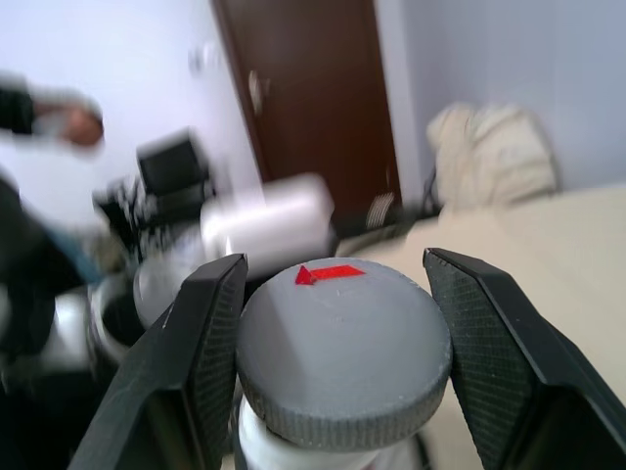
Could a parallel gripper set to 6 cm close around the grey lid near (344, 357)? Write 1 for yes and 0 for no. Answer: 1
Distance of the grey lid near (344, 357) from the lens? Answer: 7.7 cm
